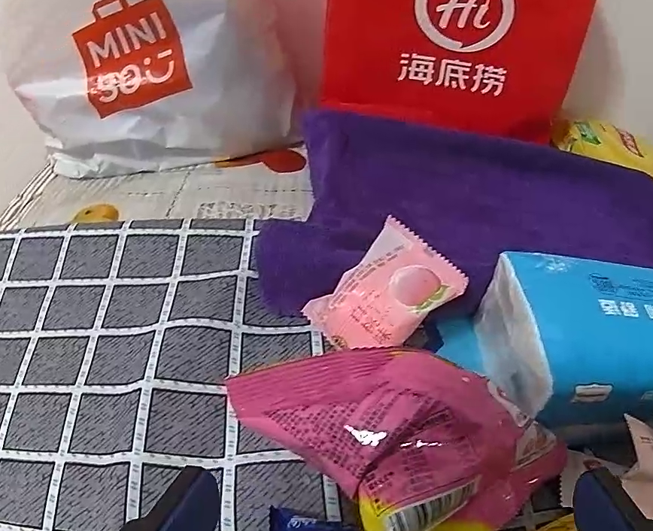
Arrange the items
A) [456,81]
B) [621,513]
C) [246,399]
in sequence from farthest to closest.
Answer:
[456,81] > [246,399] > [621,513]

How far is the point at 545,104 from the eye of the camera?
383 millimetres

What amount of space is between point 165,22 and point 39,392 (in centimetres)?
27.1

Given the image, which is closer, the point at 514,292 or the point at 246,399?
the point at 246,399

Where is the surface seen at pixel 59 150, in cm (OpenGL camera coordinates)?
(-25.4, 11.7, -37.7)

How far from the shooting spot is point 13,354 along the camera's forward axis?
0.219 m

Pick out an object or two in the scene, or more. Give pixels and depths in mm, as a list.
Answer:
- magenta packet [397,431]: 135 mm
- small pink packet [391,294]: 209 mm
- grey checked cloth [28,347]: 224 mm
- blue tissue pack [617,333]: 172 mm
- white plastic bag [128,31]: 309 mm
- red paper bag [458,1]: 337 mm

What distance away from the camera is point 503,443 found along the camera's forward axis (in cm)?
13.7

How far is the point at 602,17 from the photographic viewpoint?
0.413m

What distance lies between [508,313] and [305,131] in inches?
9.98

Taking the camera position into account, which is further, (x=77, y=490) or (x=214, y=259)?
(x=214, y=259)

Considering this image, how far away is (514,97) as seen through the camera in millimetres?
384

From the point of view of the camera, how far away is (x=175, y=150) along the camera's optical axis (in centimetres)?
38.9

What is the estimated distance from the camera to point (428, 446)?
138mm

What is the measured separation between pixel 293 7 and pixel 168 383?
0.390 meters

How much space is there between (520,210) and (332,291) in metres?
0.204

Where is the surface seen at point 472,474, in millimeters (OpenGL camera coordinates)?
(45, -65, -129)

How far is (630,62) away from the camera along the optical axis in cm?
44.3
